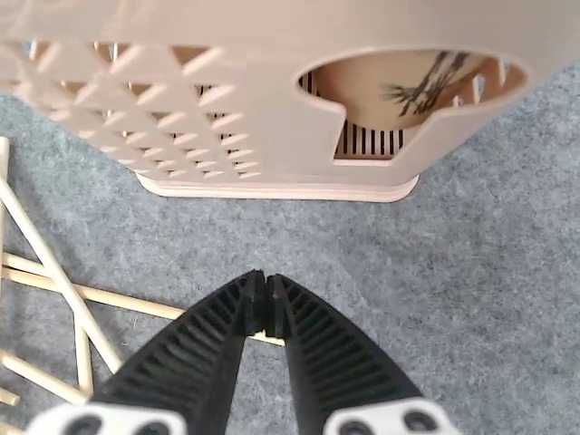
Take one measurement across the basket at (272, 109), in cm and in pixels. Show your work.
Real span ≈ 12.4 cm
Opposite edges: (23, 101), (514, 101)
Apparent span = 514 − 23 = 491 px
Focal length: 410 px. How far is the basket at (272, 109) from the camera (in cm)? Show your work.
Distance = focal length × real span ÷ apparent span = 410 × 12.4 ÷ 491 = 10.4 cm
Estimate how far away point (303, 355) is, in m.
0.093
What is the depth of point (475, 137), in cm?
21.1
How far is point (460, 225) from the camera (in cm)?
20.4
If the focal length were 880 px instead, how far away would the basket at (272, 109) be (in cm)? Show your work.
Distance = focal length × real span ÷ apparent span = 880 × 12.4 ÷ 491 = 22.2 cm
